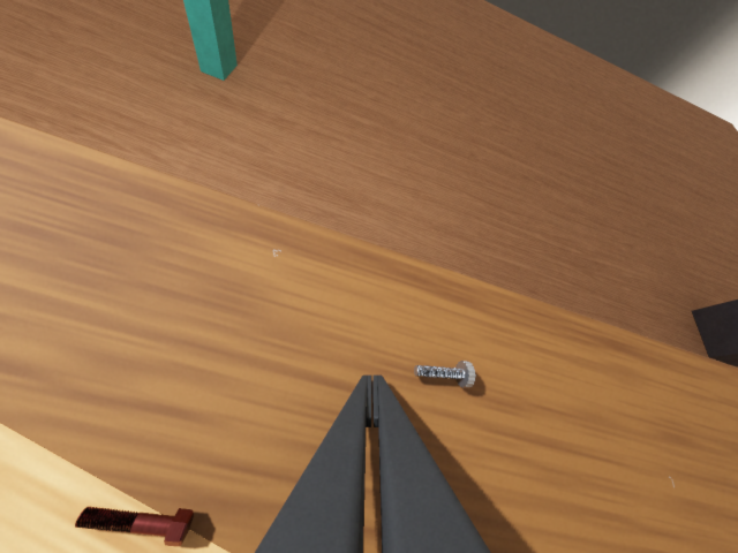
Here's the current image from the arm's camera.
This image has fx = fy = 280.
Give me the direct distance from the bolt at (459, 373) to pixel (15, 21). Give it in feet. Tell me briefly.
Answer: Roughly 8.0 feet.
I'd like the distance from the camera to the bolt at (459, 373). Give it in feet. Tell me briefly.
Answer: Looks like 0.4 feet.
How far from the camera would you say pixel (589, 362) is? Give it in feet. Tell me briefly.
Answer: 0.5 feet or so.
